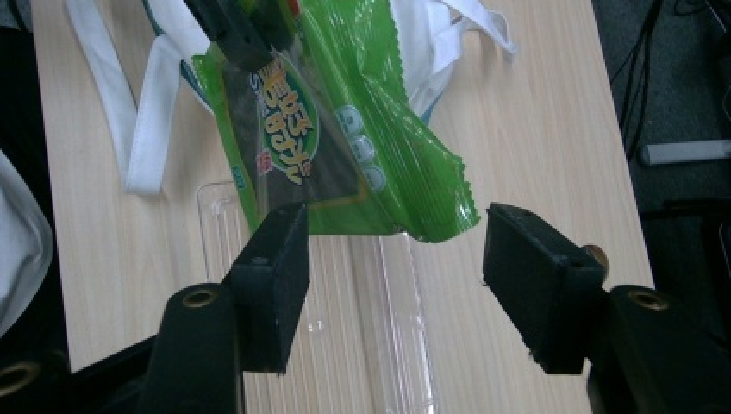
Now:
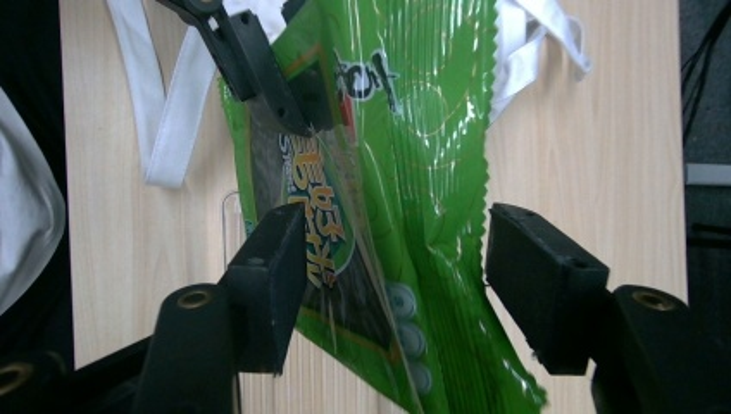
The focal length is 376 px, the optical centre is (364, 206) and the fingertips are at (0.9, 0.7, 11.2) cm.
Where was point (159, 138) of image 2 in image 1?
[135, 147]
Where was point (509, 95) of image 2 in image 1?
[438, 72]
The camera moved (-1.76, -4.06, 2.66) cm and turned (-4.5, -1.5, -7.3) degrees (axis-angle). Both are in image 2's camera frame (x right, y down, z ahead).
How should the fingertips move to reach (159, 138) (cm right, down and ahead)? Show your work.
Same point in image 1: (135, 147)
Lens distortion: small
Corrected for the turn = (135, 147) rotated by (4.5, 1.5, 7.3) degrees = (155, 89)
Parallax in y = 89 - 138 = -49 px
Pixels from centre = 89 - 206 = -117 px
Depth = (focal length * move down - pixels from centre * move ahead) / parallax = (376 * (-4.06) - (-117) * 2.66) / (-49) = (-1526.56 - (-311.22)) / (-49) = -1215.34 / (-49) = 24.8 cm
Right of the camera = (x - centre x) * depth / focal length = (159 - 364) * 24.8 / 376 = -13.5 cm
Down from the camera = (y - centre y) * depth / focal length = (138 - 206) * 24.8 / 376 = -4.5 cm
From the fingertips = (right, down, depth) - fingertips = (-13.5, -4.5, 24.8) - (0.9, 0.7, 11.2) = (-14.4, -5.2, 13.6) cm
Is that point where the fingertips would close? no
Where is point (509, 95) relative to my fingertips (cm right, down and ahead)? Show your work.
Same point in image 1: (438, 72)
Lens distortion: small
Corrected for the turn = (438, 72) rotated by (4.5, 1.5, 7.3) degrees = (470, 48)
Parallax in y = 48 - 95 = -47 px
Pixels from centre = 48 - 206 = -158 px
Depth = (focal length * move down - pixels from centre * move ahead) / parallax = (376 * (-4.06) - (-158) * 2.66) / (-47) = (-1526.56 - (-420.28)) / (-47) = -1106.28 / (-47) = 23.5 cm
Right of the camera = (x - centre x) * depth / focal length = (509 - 364) * 23.5 / 376 = 9.1 cm
Down from the camera = (y - centre y) * depth / focal length = (95 - 206) * 23.5 / 376 = -6.9 cm
From the fingertips = (right, down, depth) - fingertips = (9.1, -6.9, 23.5) - (0.9, 0.7, 11.2) = (8.2, -7.6, 12.3) cm
Is that point where the fingertips would close? no
